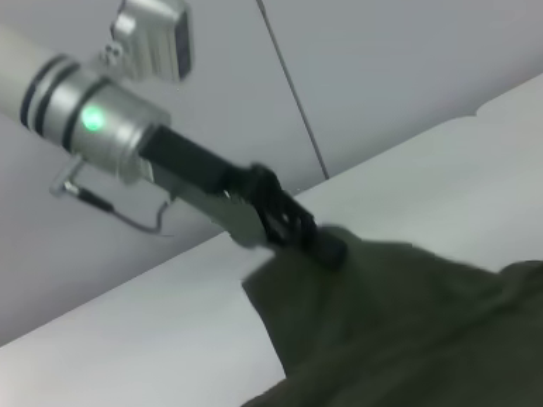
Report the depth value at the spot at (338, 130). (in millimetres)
approx. 911 millimetres
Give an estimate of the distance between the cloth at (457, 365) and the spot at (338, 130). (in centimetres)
approx. 45.2 centimetres
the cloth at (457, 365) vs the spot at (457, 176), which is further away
the spot at (457, 176)
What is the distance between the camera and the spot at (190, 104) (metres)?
approx. 0.855 metres
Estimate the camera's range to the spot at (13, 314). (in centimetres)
approx. 86.6 centimetres
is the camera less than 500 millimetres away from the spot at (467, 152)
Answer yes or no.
no
